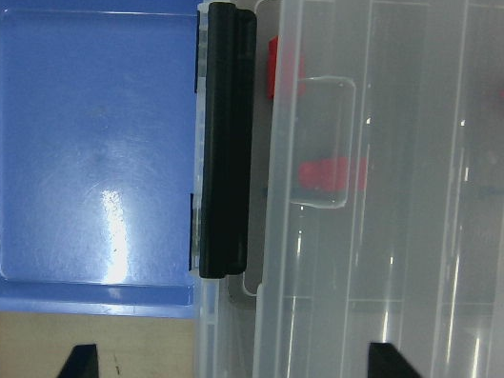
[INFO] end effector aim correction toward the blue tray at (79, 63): 137 mm left; 155 mm up
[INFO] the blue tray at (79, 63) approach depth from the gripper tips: 308 mm
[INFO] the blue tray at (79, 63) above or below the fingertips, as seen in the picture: above
